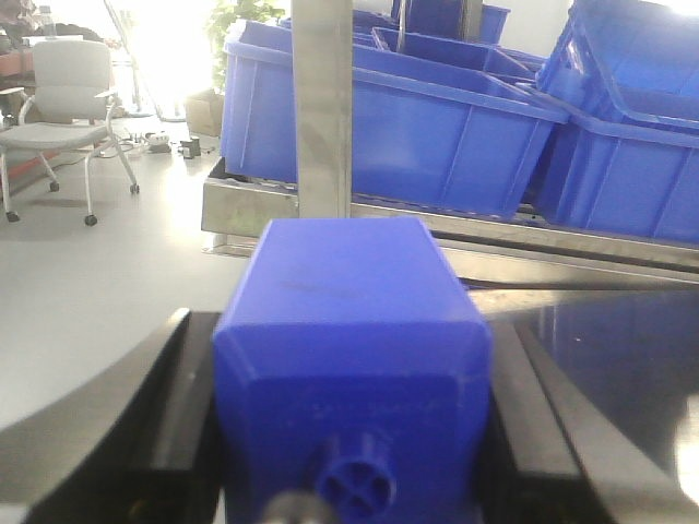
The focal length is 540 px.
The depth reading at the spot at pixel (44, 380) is 154.0 cm.
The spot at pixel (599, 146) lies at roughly 70.2 cm from the camera.
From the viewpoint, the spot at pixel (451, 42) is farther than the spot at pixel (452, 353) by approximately 101.8 cm.
